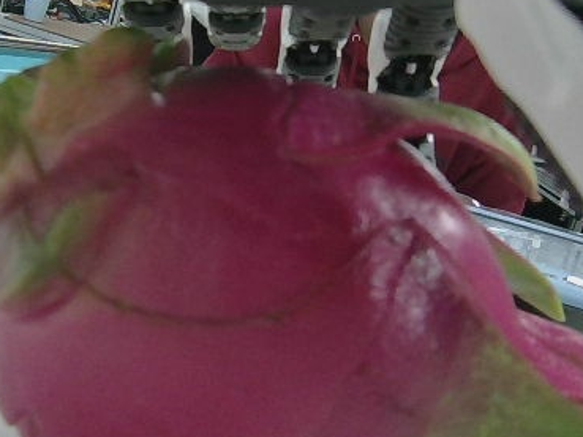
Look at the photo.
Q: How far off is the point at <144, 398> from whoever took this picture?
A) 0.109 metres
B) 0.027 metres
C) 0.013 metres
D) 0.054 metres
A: A) 0.109 metres
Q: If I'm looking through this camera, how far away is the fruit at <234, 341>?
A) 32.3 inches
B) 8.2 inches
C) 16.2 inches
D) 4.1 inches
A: D) 4.1 inches
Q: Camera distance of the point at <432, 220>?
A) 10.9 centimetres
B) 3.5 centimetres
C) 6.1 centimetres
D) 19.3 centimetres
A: A) 10.9 centimetres
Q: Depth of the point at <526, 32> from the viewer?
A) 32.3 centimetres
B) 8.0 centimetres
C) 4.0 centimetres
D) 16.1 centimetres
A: B) 8.0 centimetres
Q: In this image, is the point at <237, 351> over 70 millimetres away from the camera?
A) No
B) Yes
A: B) Yes
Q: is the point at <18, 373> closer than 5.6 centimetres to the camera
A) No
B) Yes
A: A) No
